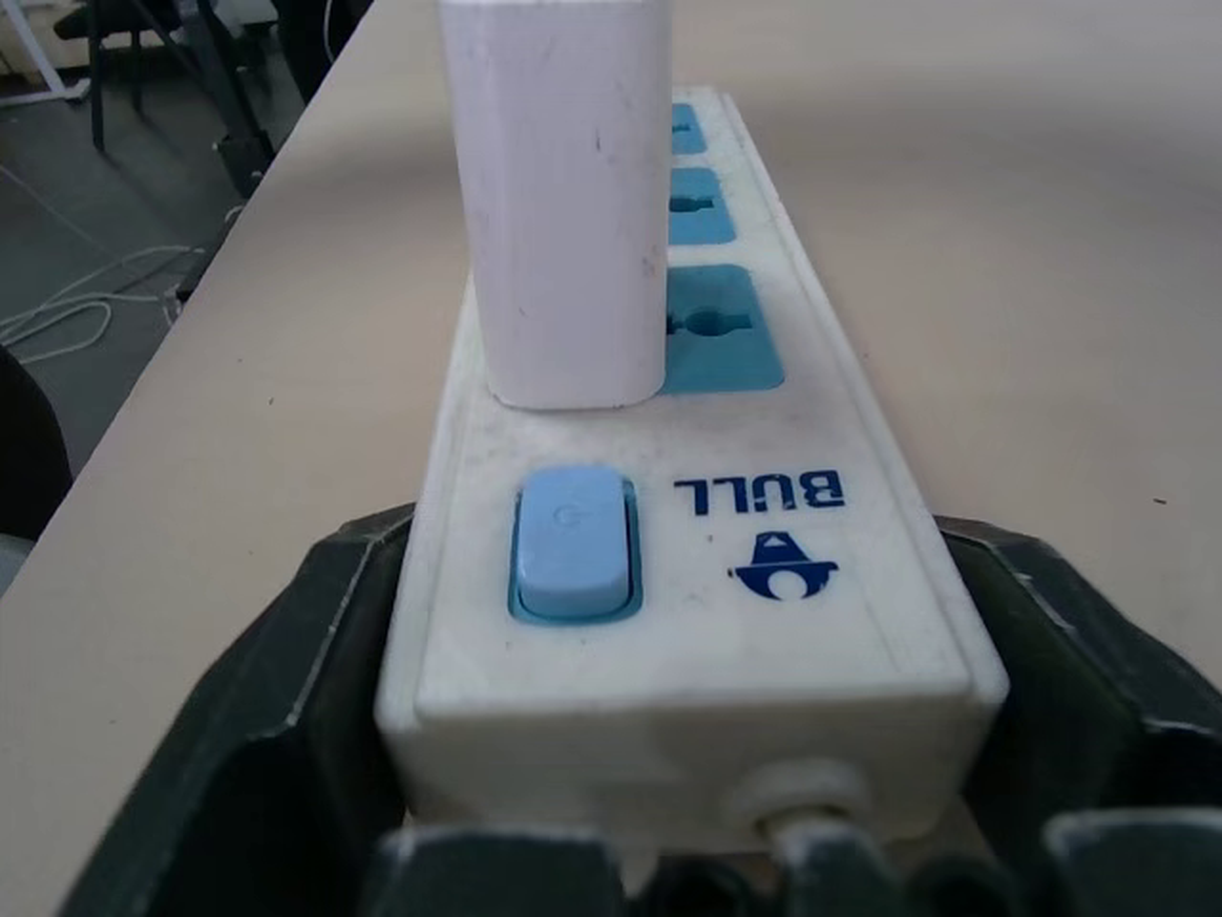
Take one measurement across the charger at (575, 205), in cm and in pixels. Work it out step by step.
Actual span ≈ 2.1 cm
Edges: (464, 205), (669, 205)
Span in the image = 669 − 464 = 205 px
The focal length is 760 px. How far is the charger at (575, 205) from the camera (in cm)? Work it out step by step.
Depth = focal length × actual span ÷ span in the image = 760 × 2.1 ÷ 205 = 7.8 cm
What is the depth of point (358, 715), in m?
0.064
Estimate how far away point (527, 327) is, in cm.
8.4
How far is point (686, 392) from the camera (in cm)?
9.2
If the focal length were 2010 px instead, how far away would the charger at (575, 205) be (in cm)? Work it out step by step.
Depth = focal length × actual span ÷ span in the image = 2010 × 2.1 ÷ 205 = 20.6 cm
